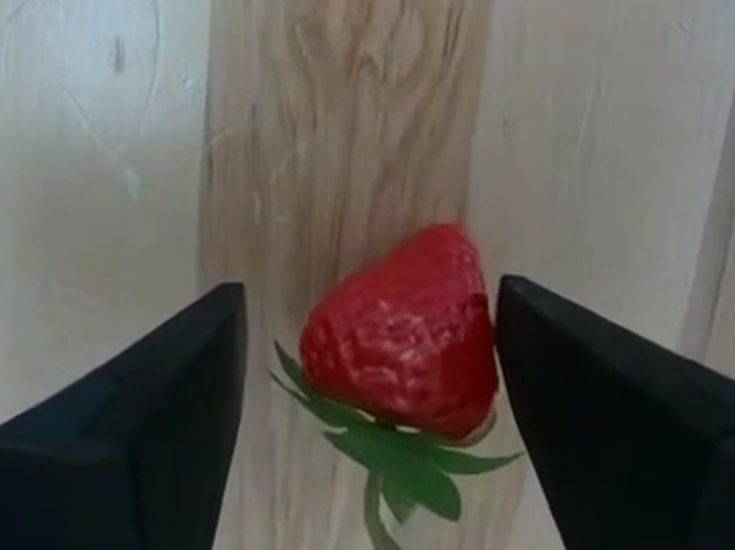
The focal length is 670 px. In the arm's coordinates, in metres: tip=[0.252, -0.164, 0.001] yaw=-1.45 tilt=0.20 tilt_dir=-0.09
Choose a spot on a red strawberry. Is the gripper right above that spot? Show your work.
Red strawberry: at (403, 329)
Where the gripper would land: (368, 310)
Error right in the picture ≈ 0.003 m
Error up in the picture ≈ 0.003 m
Picture right, in the arm's axes = (cos(yaw), sin(yaw)) = (cos(-1.45), sin(-1.45)) = (0.121, -0.993)
Picture up, in the arm's axes = (-sin(yaw), cos(yaw)) = (0.993, 0.121)
Move = error right × picture right + error up × picture up = 0.003 × (0.121, -0.993) + 0.003 × (0.993, 0.121) = (0.003, -0.003) m
Goal = tip + move = (0.252, -0.164) + (0.003, -0.003) = (0.255, -0.167) m
Length of the move = √(0.003² + (-0.003)²) = 0.004 m
Lined up (within 0.02 m)? 0.004 < 0.02, so yes
